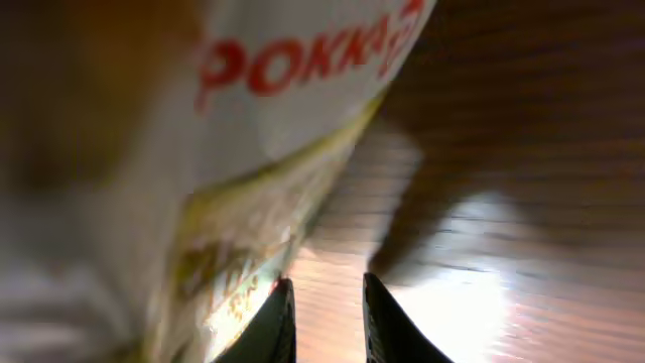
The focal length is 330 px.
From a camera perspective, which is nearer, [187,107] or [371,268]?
[187,107]

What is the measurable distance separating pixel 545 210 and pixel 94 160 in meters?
0.078

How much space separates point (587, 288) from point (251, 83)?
0.259 ft

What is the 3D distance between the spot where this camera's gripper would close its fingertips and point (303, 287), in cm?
2.6

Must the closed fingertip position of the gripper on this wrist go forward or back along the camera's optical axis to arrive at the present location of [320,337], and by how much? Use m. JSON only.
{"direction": "forward", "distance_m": 0.045}

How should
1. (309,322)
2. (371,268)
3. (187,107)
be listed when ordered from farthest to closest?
1. (309,322)
2. (371,268)
3. (187,107)

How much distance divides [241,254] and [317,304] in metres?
0.055

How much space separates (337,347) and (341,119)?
0.370 feet

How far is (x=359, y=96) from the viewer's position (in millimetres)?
59

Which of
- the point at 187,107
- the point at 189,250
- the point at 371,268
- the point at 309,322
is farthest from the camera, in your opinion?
the point at 309,322

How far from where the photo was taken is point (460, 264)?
0.080 metres

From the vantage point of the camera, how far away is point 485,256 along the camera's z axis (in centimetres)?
7.5

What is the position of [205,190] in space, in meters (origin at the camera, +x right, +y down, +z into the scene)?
(-0.021, 0.002, 0.060)

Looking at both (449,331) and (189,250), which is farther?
(449,331)

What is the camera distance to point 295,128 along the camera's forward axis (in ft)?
0.194

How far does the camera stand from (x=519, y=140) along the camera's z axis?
0.184 ft

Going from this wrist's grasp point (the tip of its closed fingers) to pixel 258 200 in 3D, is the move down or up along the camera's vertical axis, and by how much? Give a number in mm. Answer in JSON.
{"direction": "up", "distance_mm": 31}

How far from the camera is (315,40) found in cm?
4.7

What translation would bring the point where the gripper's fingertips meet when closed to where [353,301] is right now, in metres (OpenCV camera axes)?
(0.012, 0.007, 0.016)

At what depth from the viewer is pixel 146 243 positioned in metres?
0.061

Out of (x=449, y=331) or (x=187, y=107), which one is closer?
(x=187, y=107)

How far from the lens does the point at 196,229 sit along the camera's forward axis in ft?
0.215

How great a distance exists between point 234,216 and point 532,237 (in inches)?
2.43

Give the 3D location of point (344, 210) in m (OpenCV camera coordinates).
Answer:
(0.006, 0.008, 0.085)

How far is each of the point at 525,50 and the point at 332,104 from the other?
0.100 feet

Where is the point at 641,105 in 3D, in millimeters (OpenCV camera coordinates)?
(46, -11, 46)

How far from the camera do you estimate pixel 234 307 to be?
9.4 cm
